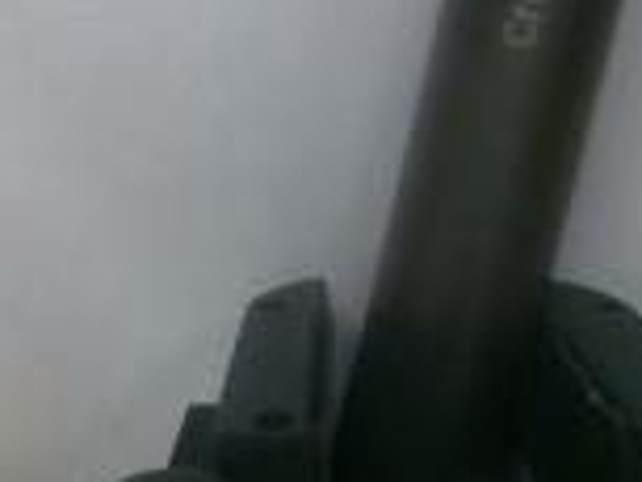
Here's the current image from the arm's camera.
Q1. The round handle at (514, 111) is how far from the camera?
A1. approximately 0.081 meters

Q2. Quick one: depth of the point at (568, 236)?
A2. approximately 0.107 meters

Q3. Judge whether the point at (199, 69) lies more than 0.08 meters away from the camera. Write 1 for yes and 0 for no.
A3. 1

Q4. How far are the round handle at (514, 111) and the point at (253, 257) from each other?
A4. approximately 0.044 meters

Q5. I'd like the distance from the camera to the point at (211, 98).
A5. approximately 0.116 meters

Q6. From the camera, how far is the point at (119, 366)?
A6. approximately 0.117 meters

Q7. Compute the norm of the vector from the point at (161, 186) to the point at (568, 236).
A7. approximately 0.051 meters

Q8. What's the as-the-crow-flies distance from the point at (199, 69) to the point at (119, 366)?
A8. approximately 0.039 meters

